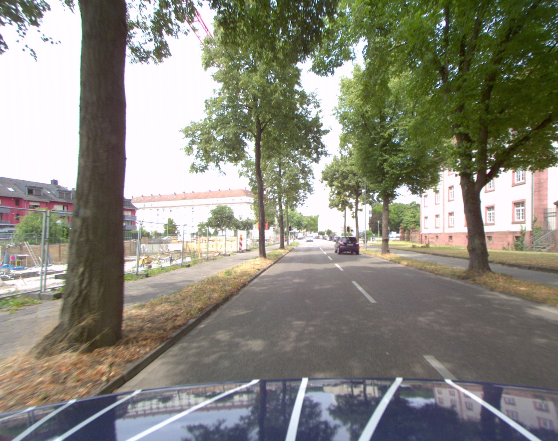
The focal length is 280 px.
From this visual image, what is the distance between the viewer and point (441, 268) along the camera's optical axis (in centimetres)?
1205

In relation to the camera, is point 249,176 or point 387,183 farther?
point 249,176

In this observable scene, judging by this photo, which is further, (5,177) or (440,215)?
(5,177)

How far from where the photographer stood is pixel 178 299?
719 cm

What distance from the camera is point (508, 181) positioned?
920 inches

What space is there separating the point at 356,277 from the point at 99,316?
8880 mm

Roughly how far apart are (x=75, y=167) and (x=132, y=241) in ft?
234

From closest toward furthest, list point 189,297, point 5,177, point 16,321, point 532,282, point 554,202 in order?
point 16,321 < point 189,297 < point 532,282 < point 554,202 < point 5,177

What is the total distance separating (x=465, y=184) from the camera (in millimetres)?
9324

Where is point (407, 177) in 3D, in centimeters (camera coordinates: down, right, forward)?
(-329, 988, 2065)

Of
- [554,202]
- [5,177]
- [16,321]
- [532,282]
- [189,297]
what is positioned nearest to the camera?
[16,321]

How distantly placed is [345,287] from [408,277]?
3.60 metres

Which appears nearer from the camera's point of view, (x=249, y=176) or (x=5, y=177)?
(x=249, y=176)

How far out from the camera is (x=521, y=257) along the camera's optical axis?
14.3 m

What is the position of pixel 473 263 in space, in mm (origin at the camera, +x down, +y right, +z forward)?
(1423, 6471, 8566)

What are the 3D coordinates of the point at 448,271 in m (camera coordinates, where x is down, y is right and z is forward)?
(2.16, 7.22, 11.06)

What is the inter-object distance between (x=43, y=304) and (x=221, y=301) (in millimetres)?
3765

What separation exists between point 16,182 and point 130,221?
25023mm

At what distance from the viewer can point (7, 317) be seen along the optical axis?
18.7 ft

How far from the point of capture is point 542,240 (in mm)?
19571

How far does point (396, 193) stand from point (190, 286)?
16.1m

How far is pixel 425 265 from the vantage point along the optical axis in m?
13.7

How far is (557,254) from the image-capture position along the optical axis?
649 inches
